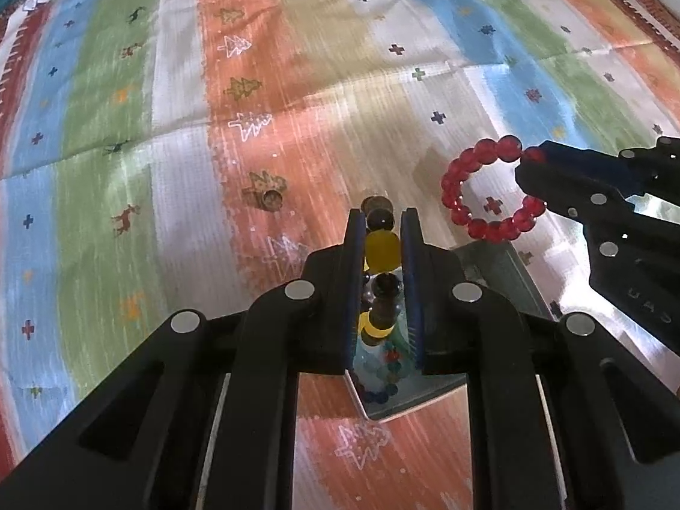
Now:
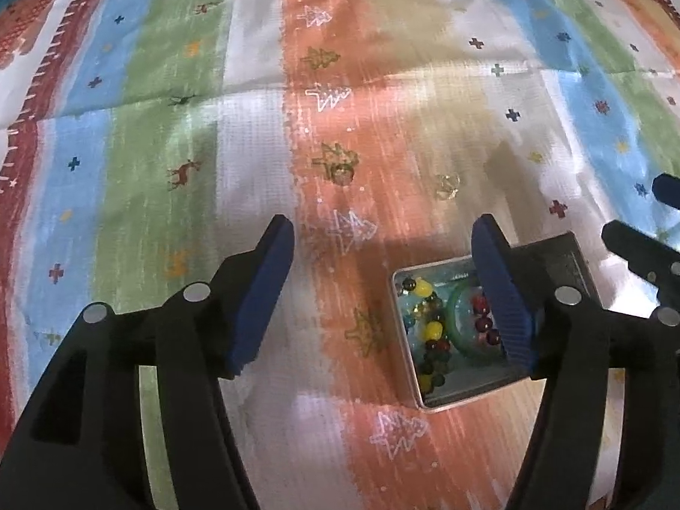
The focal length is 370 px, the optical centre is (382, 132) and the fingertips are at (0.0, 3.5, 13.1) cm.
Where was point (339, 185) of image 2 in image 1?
[270, 212]
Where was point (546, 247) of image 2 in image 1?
[480, 247]
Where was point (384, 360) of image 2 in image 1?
[336, 376]
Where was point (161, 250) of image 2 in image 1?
[116, 297]
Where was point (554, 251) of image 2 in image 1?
[489, 251]
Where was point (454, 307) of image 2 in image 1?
[397, 317]
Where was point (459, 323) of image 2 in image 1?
[403, 331]
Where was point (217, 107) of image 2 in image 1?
[148, 151]
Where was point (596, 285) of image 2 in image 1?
[535, 279]
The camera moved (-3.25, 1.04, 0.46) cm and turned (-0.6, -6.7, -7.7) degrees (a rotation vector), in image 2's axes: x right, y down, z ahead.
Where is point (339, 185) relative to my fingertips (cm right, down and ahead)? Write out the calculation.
Same point in image 1: (270, 212)
Lens distortion: too large to triangulate
Depth: about 30.8 cm
Right of the camera = (x - centre x) * depth / focal length = (339 - 382) * 30.8 / 370 = -3.6 cm
Down from the camera = (y - centre y) * depth / focal length = (185 - 132) * 30.8 / 370 = 4.4 cm
From the fingertips = (right, down, depth) - fingertips = (-3.6, 4.4, 30.8) - (0.0, 3.5, 13.1) = (-3.6, 0.9, 17.7) cm
If I closed now, would that point be between the fingertips? no
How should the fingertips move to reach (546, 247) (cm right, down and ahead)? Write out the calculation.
Same point in image 1: (480, 247)
Lens distortion: too large to triangulate
Depth: about 24.7 cm
Right of the camera: about 12.3 cm
Down from the camera: about 8.6 cm
From the fingertips = (right, down, depth) - fingertips = (12.3, 8.6, 24.7) - (0.0, 3.5, 13.1) = (12.3, 5.1, 11.6) cm
If I closed now, would that point be between the fingertips? no
